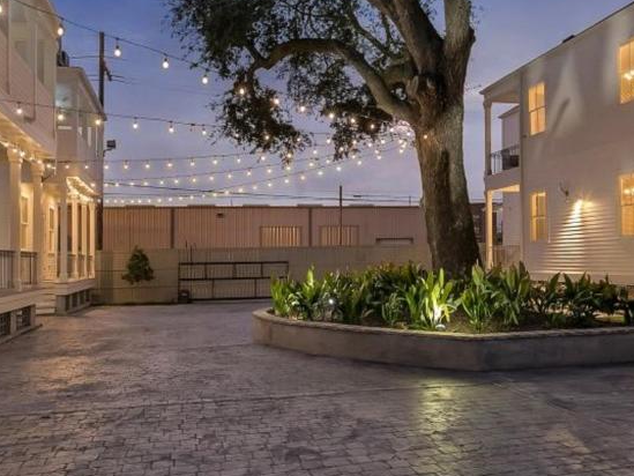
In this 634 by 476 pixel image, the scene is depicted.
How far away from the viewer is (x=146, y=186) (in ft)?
81.3

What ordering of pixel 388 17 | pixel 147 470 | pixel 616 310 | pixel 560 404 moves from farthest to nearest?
pixel 388 17, pixel 616 310, pixel 560 404, pixel 147 470

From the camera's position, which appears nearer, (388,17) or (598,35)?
(388,17)

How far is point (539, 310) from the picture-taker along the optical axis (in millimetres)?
8263

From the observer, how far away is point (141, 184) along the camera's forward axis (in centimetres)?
2478

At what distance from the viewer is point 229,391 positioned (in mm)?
6306

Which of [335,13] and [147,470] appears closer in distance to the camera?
[147,470]

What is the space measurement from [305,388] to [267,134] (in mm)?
7719

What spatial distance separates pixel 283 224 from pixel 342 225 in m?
2.55

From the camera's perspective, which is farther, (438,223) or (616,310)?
(438,223)

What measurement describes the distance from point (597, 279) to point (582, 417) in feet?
34.5

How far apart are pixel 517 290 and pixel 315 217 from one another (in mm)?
18274

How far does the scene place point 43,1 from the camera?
12864 mm

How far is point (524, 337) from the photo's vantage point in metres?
7.21

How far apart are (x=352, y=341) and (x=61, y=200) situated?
9.87m

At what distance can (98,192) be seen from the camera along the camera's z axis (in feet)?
66.1

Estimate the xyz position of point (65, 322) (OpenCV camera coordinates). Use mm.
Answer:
(-5705, 1915, 13671)

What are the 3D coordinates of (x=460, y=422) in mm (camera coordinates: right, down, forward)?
(1146, 1484, 5041)

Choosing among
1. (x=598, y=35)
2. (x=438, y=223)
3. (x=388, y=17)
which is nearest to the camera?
(x=438, y=223)

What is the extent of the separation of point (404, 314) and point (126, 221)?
17.6 m

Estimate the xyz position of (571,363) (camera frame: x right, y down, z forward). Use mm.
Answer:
(2957, 1462, 7360)

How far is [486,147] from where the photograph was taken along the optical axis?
19.3m

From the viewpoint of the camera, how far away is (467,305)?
7781mm
